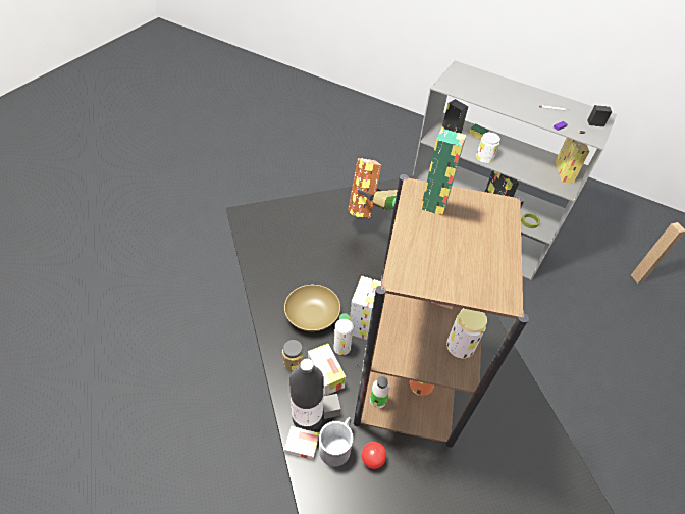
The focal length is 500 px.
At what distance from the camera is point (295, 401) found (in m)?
1.294

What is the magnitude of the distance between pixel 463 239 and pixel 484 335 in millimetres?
714

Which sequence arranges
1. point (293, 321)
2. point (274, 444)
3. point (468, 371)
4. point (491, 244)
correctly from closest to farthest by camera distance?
point (491, 244) < point (468, 371) < point (293, 321) < point (274, 444)

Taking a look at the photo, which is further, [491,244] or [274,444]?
[274,444]

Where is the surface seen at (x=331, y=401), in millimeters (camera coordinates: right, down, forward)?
(-30, 413, 1435)

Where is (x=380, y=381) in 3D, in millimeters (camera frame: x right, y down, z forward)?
(106, 347, 1387)

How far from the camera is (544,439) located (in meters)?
1.438

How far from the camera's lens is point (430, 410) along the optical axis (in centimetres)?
147.0

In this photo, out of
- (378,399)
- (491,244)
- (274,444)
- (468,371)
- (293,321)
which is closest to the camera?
(491,244)

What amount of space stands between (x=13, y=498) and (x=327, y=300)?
149.6 cm

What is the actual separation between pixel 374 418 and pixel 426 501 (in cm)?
25.5

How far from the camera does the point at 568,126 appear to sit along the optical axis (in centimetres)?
221.8

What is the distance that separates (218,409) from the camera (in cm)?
226.1

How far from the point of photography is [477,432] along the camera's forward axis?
1441 mm

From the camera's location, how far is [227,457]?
212.9 centimetres

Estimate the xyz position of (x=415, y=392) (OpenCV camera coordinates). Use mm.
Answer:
(218, 404, 1493)

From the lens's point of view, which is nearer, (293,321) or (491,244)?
(491,244)

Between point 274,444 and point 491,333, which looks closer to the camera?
point 491,333

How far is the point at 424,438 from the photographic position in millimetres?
1425

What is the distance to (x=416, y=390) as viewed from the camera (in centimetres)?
148.1

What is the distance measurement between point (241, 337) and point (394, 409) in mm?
1229

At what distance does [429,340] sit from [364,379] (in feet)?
0.630

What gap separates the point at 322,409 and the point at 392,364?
0.302 meters
